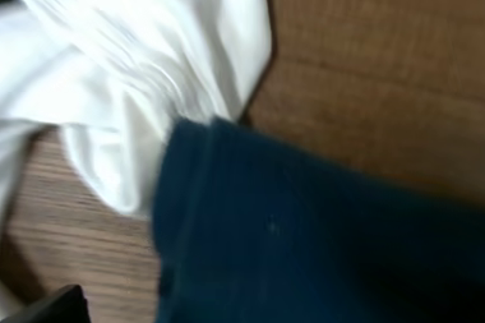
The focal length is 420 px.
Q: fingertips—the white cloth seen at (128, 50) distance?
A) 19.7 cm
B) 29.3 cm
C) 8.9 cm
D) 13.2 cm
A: C)
